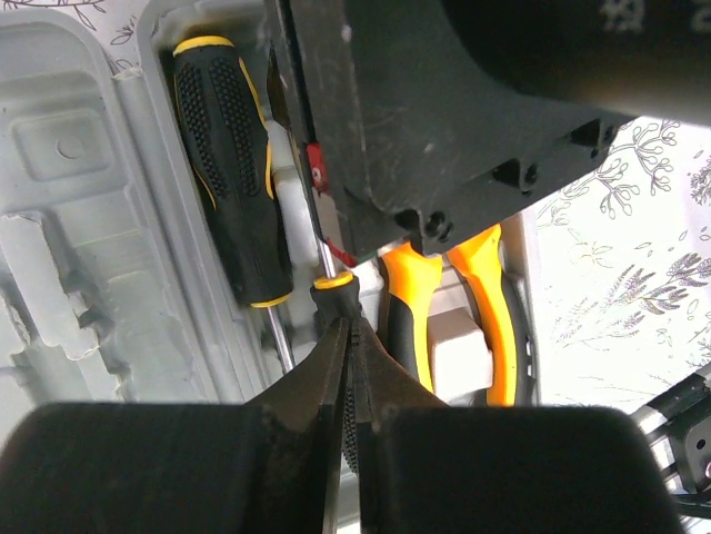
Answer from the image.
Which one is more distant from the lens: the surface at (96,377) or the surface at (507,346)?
the surface at (507,346)

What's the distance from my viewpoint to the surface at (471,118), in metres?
0.073 m

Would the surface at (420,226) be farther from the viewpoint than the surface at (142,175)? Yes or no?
no

